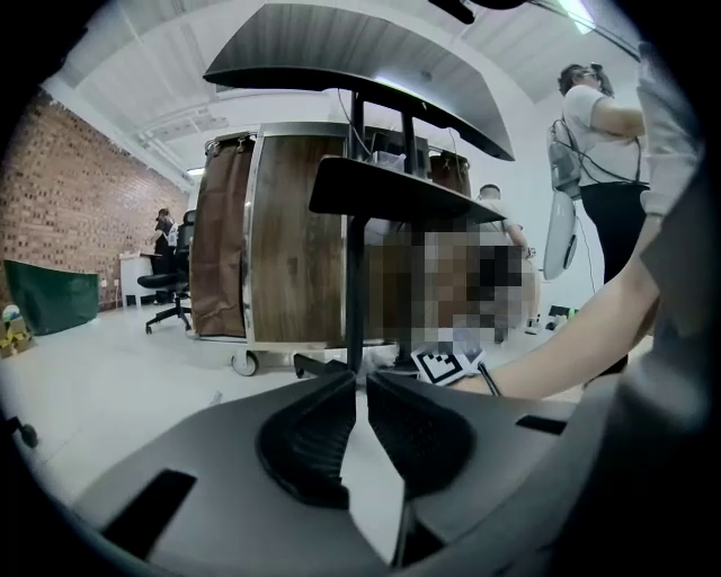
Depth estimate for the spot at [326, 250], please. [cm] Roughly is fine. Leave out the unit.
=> 61
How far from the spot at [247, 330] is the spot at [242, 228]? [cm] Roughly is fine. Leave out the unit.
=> 41
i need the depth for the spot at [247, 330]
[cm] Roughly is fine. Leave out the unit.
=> 57
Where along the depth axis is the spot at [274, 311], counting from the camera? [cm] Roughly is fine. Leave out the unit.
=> 59
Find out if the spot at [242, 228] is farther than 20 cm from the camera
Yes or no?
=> yes
